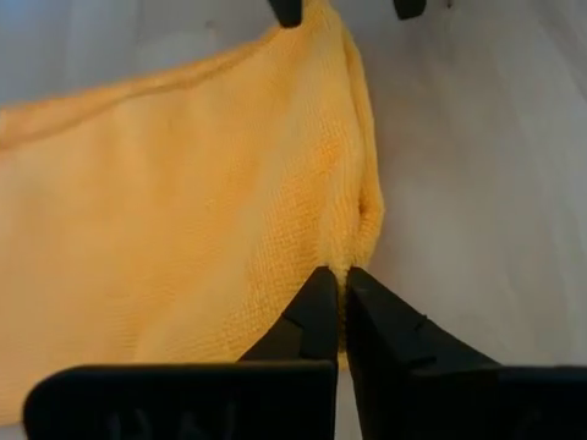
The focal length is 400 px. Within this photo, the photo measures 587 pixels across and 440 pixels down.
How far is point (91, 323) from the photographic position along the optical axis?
0.153m

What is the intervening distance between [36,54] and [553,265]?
0.958ft

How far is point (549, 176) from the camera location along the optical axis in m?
0.132

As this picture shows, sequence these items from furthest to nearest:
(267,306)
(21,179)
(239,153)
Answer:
(21,179)
(239,153)
(267,306)

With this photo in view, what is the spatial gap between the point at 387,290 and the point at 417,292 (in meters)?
0.043

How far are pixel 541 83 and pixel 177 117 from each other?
5.92 inches

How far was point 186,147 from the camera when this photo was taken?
174 millimetres

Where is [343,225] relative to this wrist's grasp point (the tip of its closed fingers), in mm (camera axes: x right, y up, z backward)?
(2, 19, -9)

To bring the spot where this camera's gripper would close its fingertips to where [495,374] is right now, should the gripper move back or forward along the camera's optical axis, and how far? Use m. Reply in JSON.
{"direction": "back", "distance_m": 0.073}

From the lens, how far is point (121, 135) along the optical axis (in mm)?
186

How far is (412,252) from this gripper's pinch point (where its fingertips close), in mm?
39

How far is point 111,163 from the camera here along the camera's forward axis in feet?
0.597

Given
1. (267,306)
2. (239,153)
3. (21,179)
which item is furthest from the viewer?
(21,179)

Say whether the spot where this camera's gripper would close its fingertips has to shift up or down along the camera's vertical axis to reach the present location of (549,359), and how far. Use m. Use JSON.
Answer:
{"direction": "down", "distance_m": 0.020}

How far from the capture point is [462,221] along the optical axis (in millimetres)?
134

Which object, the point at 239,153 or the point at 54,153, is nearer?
the point at 239,153

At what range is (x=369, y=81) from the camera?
0.168 metres

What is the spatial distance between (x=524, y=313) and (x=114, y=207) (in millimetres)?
161

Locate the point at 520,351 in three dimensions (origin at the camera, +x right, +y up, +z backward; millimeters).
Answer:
(67, -39, -114)

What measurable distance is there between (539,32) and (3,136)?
25.8cm

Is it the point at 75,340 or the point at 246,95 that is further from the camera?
the point at 246,95

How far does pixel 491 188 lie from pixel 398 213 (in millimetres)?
33

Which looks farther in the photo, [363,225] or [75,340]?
[75,340]

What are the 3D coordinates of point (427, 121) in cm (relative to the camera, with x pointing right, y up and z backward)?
(5.2, 3.8, -15.3)

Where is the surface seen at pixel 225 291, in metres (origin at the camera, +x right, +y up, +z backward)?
(-0.022, -0.024, -0.131)

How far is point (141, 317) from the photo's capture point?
148 millimetres

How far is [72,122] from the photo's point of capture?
0.199 metres
